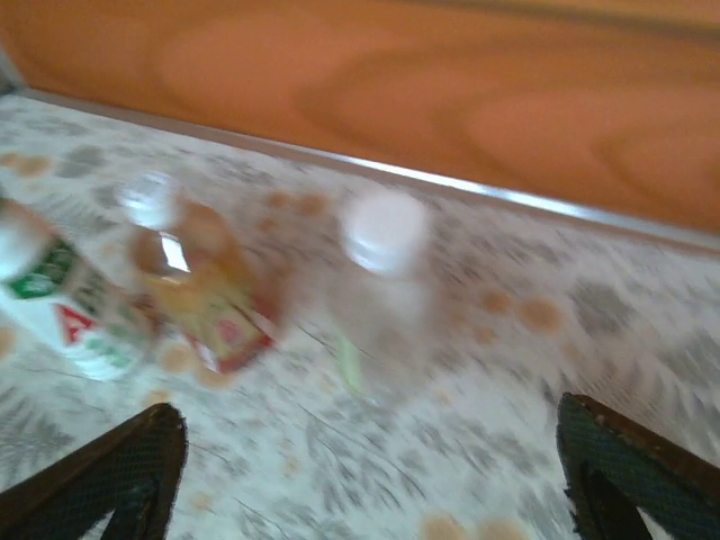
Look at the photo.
Operator: If a divider is placed between the bottle seen at (53, 293) and the white cap seen at (386, 224), on which side of it in the image does the bottle seen at (53, 293) end up, right or left?
Robot: Left.
Operator: If objects are stored in an array ordered by image column, with index 0 at the left, which gets index 0: the white cap seen at (386, 224) or the bottle seen at (53, 293)?
Robot: The bottle.
